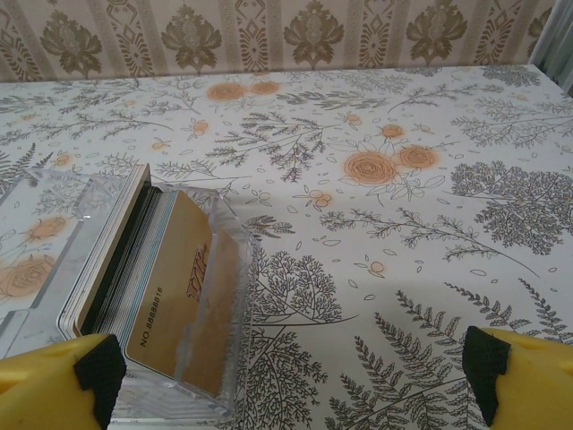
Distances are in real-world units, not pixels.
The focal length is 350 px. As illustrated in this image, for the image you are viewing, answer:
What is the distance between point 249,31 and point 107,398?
401 mm

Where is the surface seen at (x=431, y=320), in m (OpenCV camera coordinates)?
(0.076, 0.056, 0.185)

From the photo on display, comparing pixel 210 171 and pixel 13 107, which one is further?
pixel 13 107

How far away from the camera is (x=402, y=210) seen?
241 millimetres

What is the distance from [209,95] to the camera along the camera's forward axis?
14.09 inches

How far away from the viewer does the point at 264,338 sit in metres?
0.181

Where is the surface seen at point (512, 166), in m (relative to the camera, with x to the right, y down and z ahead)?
(0.174, -0.038, 0.269)

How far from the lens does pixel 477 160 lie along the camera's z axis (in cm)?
27.5

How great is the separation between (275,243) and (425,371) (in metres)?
0.110

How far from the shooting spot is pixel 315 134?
305mm

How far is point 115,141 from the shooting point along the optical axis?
307 mm

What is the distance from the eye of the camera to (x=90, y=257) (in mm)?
134

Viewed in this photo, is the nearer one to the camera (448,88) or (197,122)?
(197,122)

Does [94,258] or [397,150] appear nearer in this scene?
[94,258]

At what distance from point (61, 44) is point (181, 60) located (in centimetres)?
13.7

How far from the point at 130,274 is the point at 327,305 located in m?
0.103

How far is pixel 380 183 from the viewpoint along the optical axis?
261mm

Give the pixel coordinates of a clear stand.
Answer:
[234,269]
